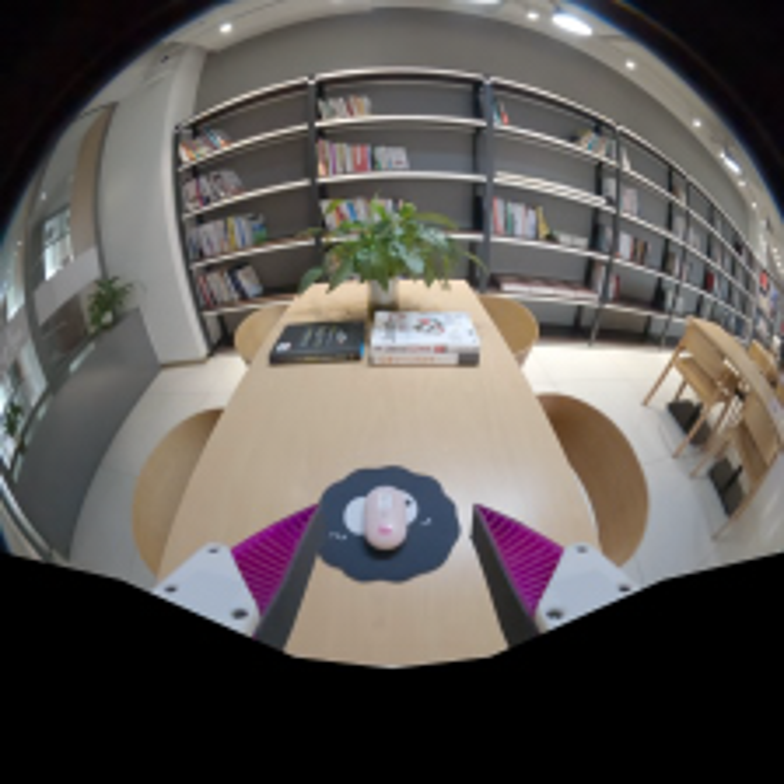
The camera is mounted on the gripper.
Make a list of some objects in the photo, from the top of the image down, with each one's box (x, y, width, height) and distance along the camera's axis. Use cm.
1. green potted plant: [298, 196, 185, 116]; 72.0 cm
2. wooden table: [161, 284, 437, 381]; 56.1 cm
3. wooden chair: [480, 294, 59, 70]; 109.2 cm
4. wooden chair: [234, 304, 53, 60]; 107.4 cm
5. white book: [371, 312, 109, 42]; 77.2 cm
6. black book: [270, 322, 94, 42]; 79.5 cm
7. wooden chair: [539, 396, 109, 171]; 59.7 cm
8. wooden chair: [133, 410, 87, 168]; 53.1 cm
9. black mouse pad: [318, 466, 140, 115]; 42.8 cm
10. pink computer mouse: [364, 486, 42, 64]; 40.3 cm

